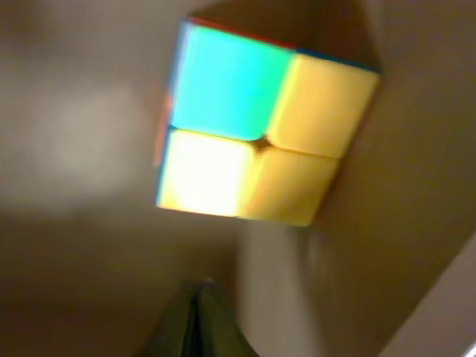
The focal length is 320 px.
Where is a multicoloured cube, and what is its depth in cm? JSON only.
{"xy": [267, 100], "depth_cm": 8.5}
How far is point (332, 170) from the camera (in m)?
0.10
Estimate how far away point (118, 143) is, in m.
0.14
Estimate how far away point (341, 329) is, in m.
0.09
